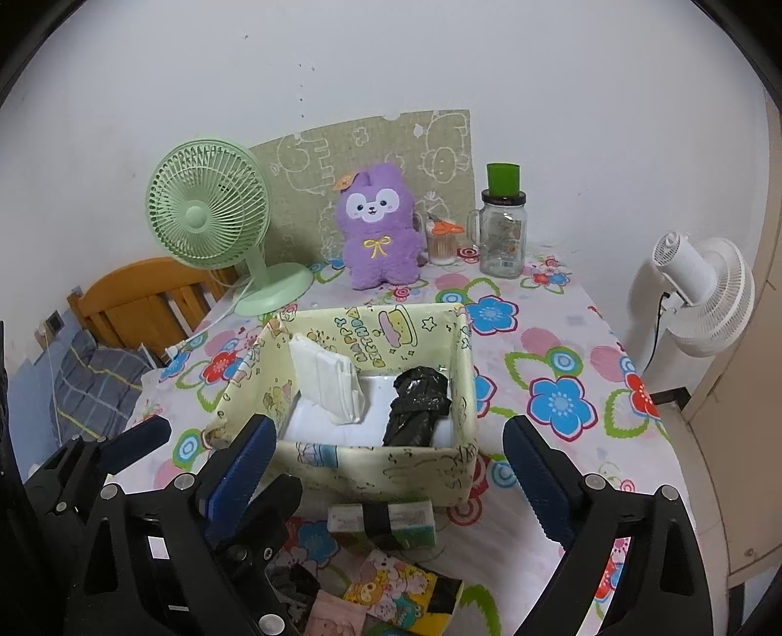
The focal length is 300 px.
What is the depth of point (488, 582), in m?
0.162
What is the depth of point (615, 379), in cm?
28.2
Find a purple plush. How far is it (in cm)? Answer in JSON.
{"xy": [384, 246], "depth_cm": 47.4}
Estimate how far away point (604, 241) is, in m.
0.538
